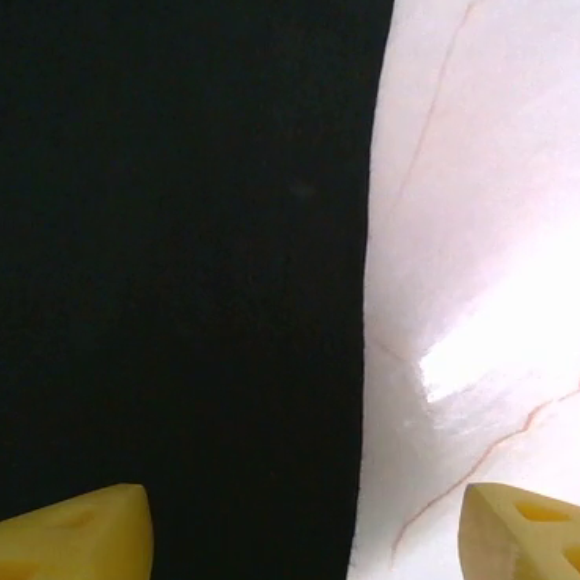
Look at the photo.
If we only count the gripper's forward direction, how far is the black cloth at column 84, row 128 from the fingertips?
approximately 3.4cm

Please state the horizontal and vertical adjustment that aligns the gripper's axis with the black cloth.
3.7cm to the left / 5.1cm up

